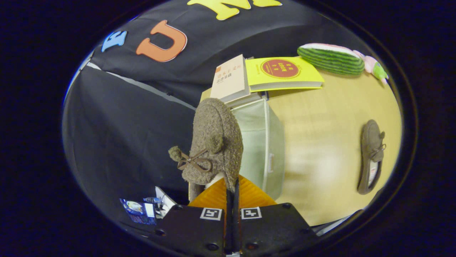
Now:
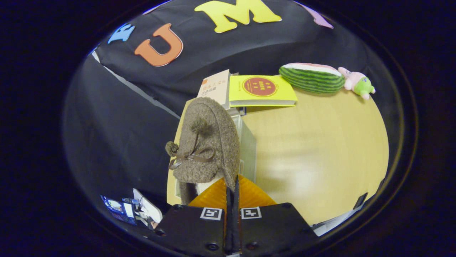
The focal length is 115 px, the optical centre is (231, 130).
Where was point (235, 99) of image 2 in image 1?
[255, 83]
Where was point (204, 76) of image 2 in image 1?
[216, 64]
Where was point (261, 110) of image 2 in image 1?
[286, 94]
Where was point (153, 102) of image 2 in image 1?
[167, 98]
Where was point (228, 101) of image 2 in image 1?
[248, 86]
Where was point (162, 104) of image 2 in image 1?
[178, 98]
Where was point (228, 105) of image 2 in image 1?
[248, 90]
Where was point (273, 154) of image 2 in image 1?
[304, 143]
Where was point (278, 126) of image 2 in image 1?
[307, 111]
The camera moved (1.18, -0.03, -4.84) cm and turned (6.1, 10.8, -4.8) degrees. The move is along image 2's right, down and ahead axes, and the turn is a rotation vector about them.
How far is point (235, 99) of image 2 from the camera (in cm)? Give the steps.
In image 1: (255, 83)
Lens distortion: too large to triangulate
Depth by eye ≈ 39.5 cm
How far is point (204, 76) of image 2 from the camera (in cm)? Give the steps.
In image 1: (216, 64)
Lens distortion: too large to triangulate
Depth by eye ≈ 65.1 cm
